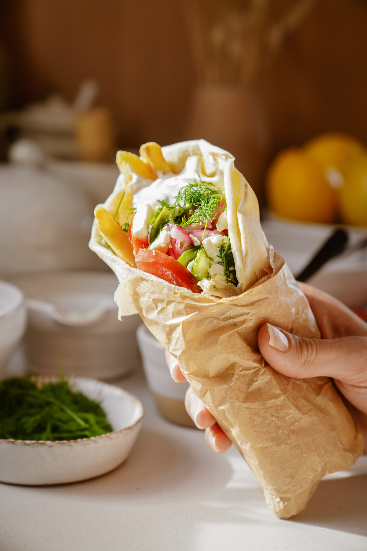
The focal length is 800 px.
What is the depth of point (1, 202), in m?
0.749
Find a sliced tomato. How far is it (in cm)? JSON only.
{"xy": [166, 269], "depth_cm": 47.5}
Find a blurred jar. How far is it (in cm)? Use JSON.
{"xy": [233, 125], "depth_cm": 93.8}
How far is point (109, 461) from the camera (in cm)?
55.0
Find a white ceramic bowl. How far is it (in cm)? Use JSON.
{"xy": [78, 325], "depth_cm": 66.5}
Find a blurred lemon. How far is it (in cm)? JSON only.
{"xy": [300, 188], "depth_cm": 90.6}
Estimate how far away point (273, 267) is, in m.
0.490
